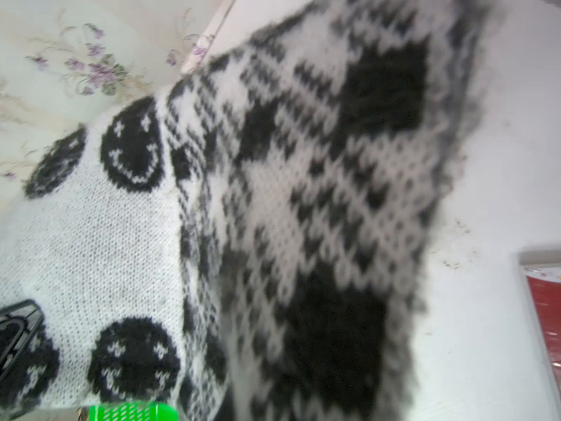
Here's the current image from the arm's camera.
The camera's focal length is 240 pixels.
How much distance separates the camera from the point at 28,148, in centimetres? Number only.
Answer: 43
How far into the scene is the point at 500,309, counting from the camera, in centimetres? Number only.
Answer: 19
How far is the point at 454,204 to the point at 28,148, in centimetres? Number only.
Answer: 68
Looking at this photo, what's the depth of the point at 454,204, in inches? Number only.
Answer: 8
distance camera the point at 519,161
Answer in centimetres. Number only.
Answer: 19
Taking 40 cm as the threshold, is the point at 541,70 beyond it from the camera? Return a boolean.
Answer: False
